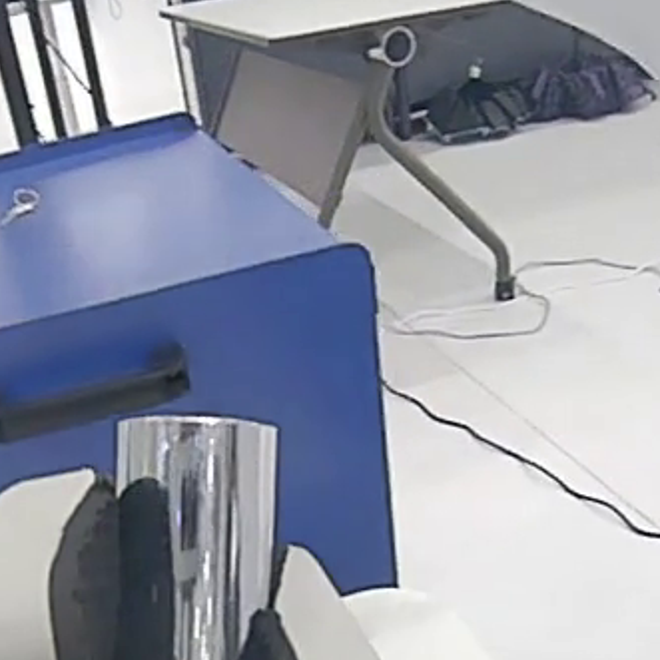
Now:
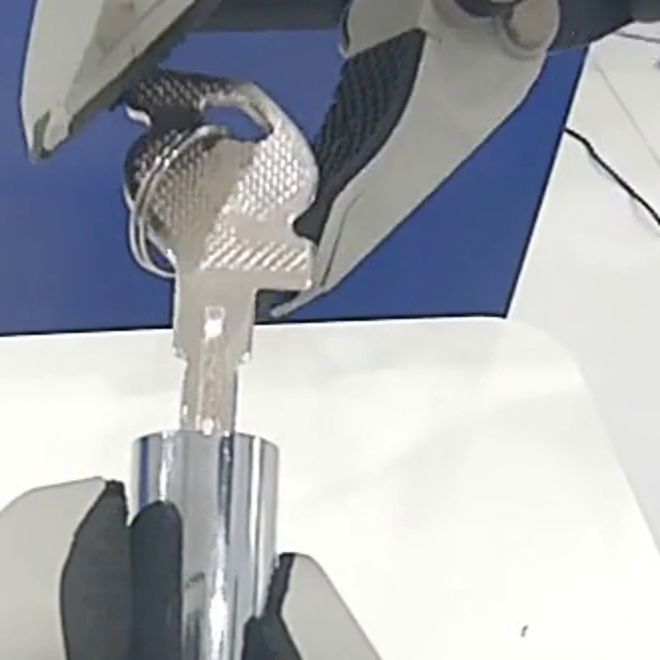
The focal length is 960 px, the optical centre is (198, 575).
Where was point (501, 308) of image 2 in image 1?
[390, 579]
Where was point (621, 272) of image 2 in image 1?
[527, 523]
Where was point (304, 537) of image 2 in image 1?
out of view
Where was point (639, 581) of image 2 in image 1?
out of view
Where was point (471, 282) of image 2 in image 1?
[354, 565]
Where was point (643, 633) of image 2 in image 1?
out of view
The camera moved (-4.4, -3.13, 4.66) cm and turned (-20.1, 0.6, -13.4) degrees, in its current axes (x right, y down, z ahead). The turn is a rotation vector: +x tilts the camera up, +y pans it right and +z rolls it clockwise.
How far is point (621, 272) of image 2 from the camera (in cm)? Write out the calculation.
Match in image 1: (527, 523)
Lens distortion: small
With the camera's turn undone = (527, 523) rotated by (20.1, -0.6, 13.4) degrees = (583, 254)
Disparity in x = 583 − 621 = -38 px
Pixels from centre = 583 − 198 = 385 px
Depth = (focal length × move right − pixels from centre × move ahead) ÷ disparity = (960 × (-4.4) − 385 × 4.66) ÷ (-38) = (-4224 − 1794.1) ÷ (-38) = -6018.1 ÷ (-38) = 158.4 cm
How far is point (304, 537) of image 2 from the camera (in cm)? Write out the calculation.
Match in image 1: out of view, so can't triangulate
Depth ≈ 48.6 cm
